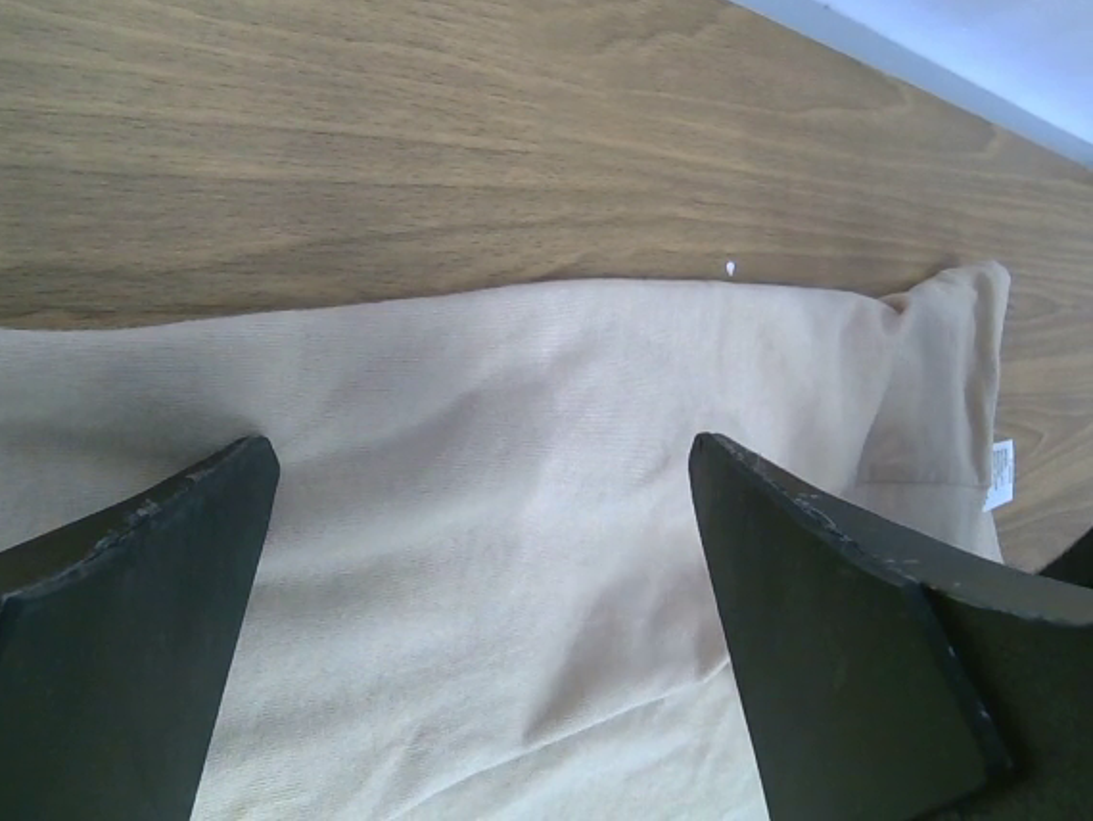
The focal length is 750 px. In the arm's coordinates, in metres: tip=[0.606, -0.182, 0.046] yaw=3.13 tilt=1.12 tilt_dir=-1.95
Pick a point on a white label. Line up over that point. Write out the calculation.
White label: pixel (1001, 455)
Where the gripper would land: (403, 455)
Error right in the image ≈ 0.327 m
Error up in the image ≈ -0.003 m
Image right, in the arm's axes = (cos(yaw), sin(yaw)) = (cos(3.13), sin(3.13)) = (-1.000, 0.012)
Image up, in the arm's axes = (-sin(yaw), cos(yaw)) = (-0.012, -1.000)
Move = error right × image right + error up × image up = 0.327 × (-1.000, 0.012) + (-0.003) × (-0.012, -1.000) = (-0.327, 0.007) m
Goal = tip + move = (0.606, -0.182) + (-0.327, 0.007) = (0.279, -0.175) m
Distance to move = √((-0.327)² + 0.007²) = 0.327 m
Lined up to begin with (within 0.02 m)? 0.327 ≥ 0.02, so no
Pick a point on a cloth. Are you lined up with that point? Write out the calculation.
Cloth: pixel (482, 637)
Where the gripper would land: (403, 455)
Error right in the image ≈ 0.023 m
Error up in the image ≈ -0.045 m
Image right, in the arm's axes = (cos(yaw), sin(yaw)) = (cos(3.13), sin(3.13)) = (-1.000, 0.012)
Image up, in the arm's axes = (-sin(yaw), cos(yaw)) = (-0.012, -1.000)
Move = error right × image right + error up × image up = 0.023 × (-1.000, 0.012) + (-0.045) × (-0.012, -1.000) = (-0.022, 0.045) m
Goal = tip + move = (0.606, -0.182) + (-0.022, 0.045) = (0.584, -0.137) m
Distance to move = √((-0.022)² + 0.045²) = 0.050 m
Lined up (within 0.02 m)? 0.050 ≥ 0.02, so no
